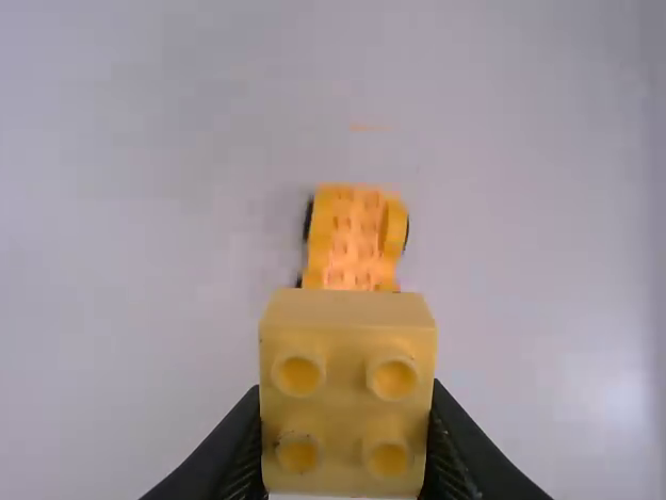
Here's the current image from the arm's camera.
d(the spot at (116,258), the yellow two-by-two block @ (345,412)) ... 8.7 in
closest to lens, the spot at (100,428) or the yellow two-by-two block @ (345,412) ... The yellow two-by-two block @ (345,412)
the spot at (104,110) z-depth ... 10.6 in
the spot at (116,258) depth value ... 9.9 in
